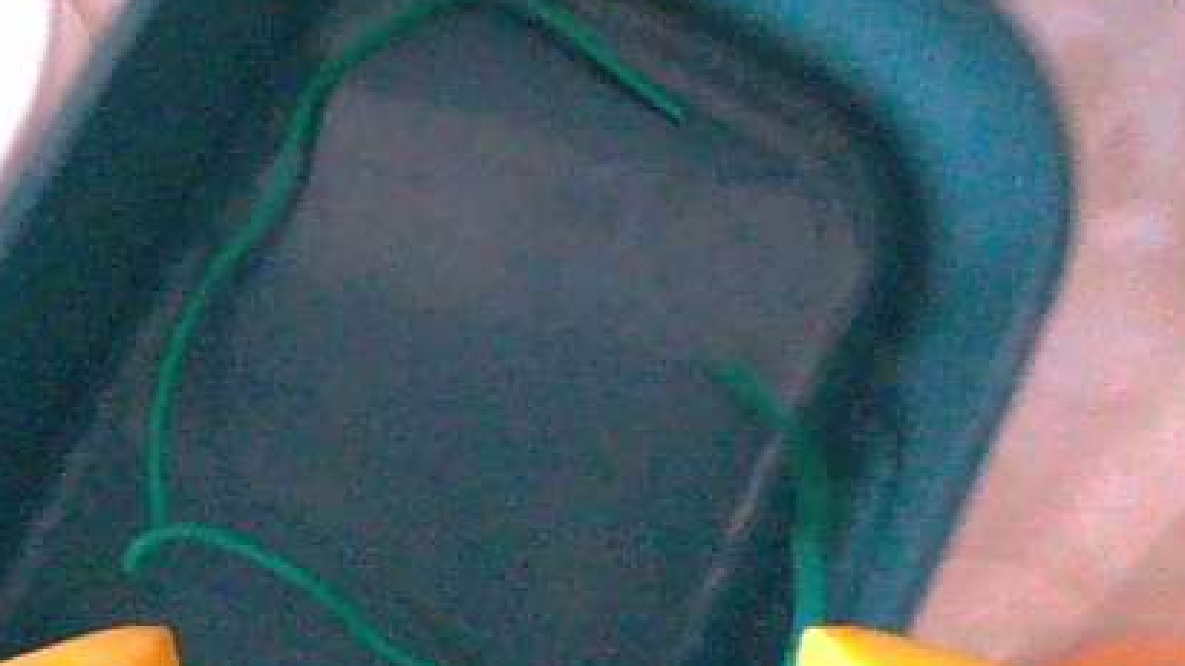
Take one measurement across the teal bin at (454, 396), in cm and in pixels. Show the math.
Physical size ≈ 16.4 cm
Opposite edges: (9, 191), (907, 619)
Apparent size = √((907 - 9)² + (619 - 191)²) = 995 px
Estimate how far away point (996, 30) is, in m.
0.194
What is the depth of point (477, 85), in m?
0.260
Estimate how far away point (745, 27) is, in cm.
23.7
